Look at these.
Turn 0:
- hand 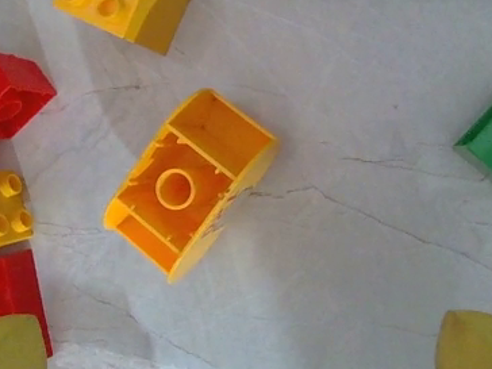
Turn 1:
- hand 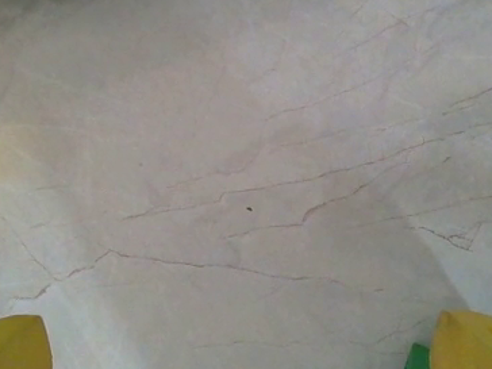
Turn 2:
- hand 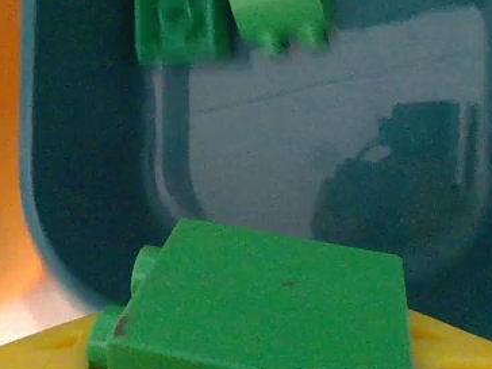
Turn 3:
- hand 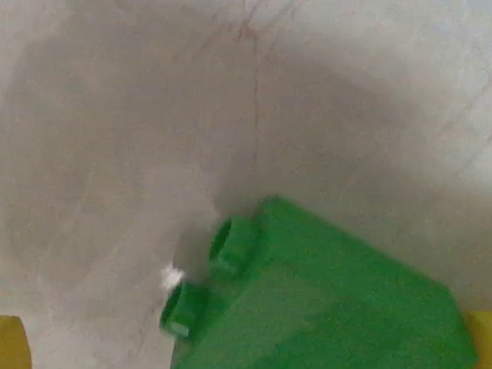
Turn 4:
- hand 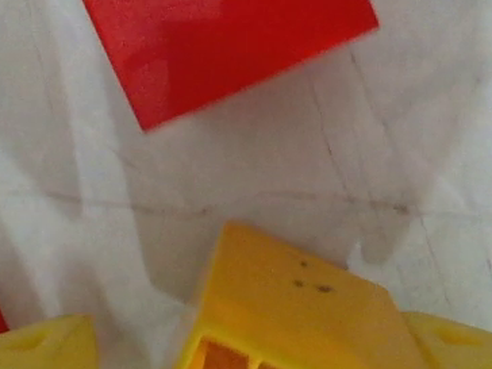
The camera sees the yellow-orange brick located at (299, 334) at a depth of seven centimetres.
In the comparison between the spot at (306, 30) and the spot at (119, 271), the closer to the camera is the spot at (306, 30).
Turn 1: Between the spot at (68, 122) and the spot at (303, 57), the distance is eleven centimetres.
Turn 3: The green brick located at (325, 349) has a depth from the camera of nine centimetres.
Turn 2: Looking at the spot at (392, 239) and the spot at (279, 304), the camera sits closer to the spot at (279, 304).
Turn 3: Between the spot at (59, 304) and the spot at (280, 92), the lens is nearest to the spot at (280, 92).
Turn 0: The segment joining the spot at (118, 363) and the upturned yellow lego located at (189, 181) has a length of ten centimetres.
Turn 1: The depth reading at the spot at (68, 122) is twenty-four centimetres.
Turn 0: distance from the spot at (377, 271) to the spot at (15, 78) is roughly sixteen centimetres
